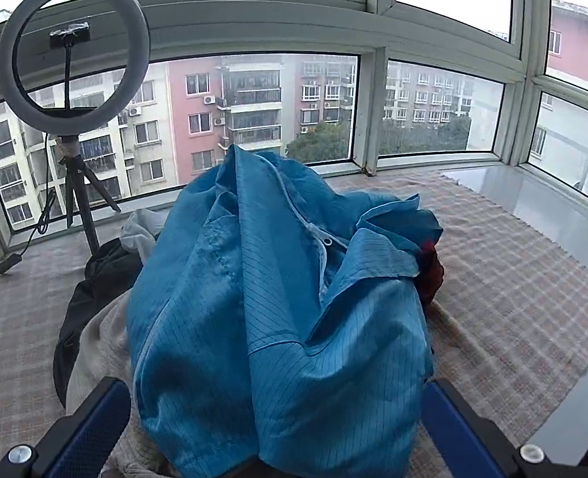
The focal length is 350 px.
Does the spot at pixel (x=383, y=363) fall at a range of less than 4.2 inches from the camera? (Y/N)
N
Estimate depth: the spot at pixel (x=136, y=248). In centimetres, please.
39.7 centimetres
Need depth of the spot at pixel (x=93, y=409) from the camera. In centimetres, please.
7.8 centimetres
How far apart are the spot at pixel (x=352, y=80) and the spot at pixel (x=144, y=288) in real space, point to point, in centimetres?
72.3 centimetres
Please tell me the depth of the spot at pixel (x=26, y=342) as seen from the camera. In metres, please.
0.365 metres
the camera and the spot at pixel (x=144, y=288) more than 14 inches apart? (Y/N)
N
